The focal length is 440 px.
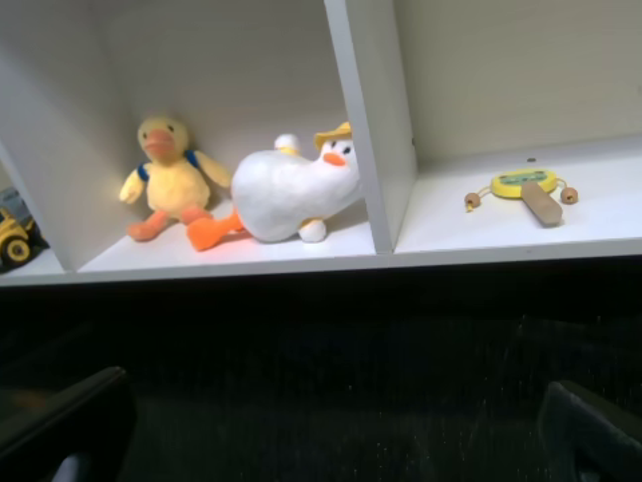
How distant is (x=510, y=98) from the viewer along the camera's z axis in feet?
1.415

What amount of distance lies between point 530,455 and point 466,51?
35.7 cm

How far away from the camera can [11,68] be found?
0.389 metres

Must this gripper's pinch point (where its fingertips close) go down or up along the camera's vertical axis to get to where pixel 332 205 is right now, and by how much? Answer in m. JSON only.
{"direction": "up", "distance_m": 0.060}

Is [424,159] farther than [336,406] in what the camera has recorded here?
Yes

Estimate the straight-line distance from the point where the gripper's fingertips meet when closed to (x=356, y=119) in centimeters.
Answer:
22.5

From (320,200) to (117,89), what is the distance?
30.2 centimetres

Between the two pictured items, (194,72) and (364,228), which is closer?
(364,228)

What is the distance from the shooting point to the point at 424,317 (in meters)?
0.378

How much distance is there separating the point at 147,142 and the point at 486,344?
0.374m

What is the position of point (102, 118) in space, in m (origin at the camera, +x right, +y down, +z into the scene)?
(-0.231, -0.129, 0.474)

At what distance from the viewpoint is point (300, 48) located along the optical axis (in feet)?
1.432

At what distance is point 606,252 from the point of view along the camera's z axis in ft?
0.898

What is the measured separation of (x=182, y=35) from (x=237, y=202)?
8.43 inches

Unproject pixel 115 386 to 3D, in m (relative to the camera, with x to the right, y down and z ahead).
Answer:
(-0.043, 0.030, 0.092)

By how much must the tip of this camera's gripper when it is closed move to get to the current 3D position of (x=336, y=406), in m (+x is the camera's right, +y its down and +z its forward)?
(0.006, 0.089, 0.219)

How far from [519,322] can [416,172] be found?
7.14 inches

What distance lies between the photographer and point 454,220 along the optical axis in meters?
0.342

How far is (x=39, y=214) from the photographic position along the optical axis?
40.9 centimetres

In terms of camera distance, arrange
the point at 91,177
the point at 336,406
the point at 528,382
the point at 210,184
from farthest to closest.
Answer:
1. the point at 210,184
2. the point at 91,177
3. the point at 336,406
4. the point at 528,382

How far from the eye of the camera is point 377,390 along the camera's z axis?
1.053 ft

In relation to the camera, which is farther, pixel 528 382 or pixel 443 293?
pixel 443 293

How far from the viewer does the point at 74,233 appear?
17.02 inches

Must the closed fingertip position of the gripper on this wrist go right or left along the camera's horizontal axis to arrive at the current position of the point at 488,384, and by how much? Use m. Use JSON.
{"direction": "right", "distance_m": 0.113}

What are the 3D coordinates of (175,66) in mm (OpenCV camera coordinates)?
(-154, -186, 475)

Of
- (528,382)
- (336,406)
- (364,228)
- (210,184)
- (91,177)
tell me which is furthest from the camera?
(210,184)

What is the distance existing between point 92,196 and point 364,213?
0.913 feet
